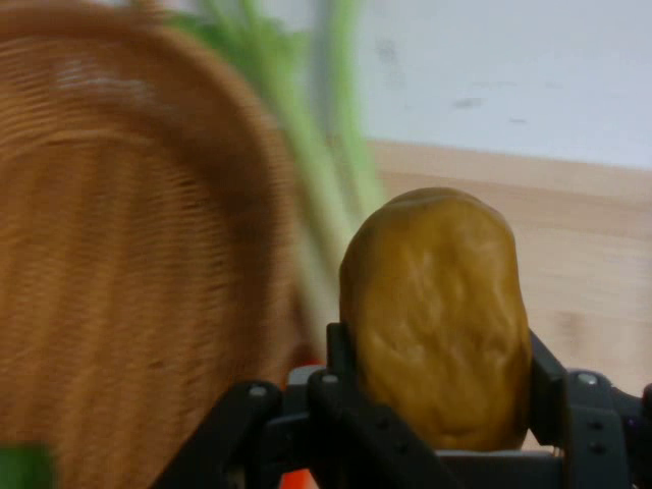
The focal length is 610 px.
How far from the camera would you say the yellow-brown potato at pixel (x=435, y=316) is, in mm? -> 145 millimetres
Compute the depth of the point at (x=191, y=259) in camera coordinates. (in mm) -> 354 millimetres
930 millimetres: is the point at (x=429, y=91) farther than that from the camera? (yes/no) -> no
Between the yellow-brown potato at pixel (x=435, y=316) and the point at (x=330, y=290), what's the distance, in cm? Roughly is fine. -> 18 centimetres
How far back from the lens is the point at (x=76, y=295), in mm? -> 349 millimetres
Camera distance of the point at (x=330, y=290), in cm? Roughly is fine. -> 32 centimetres
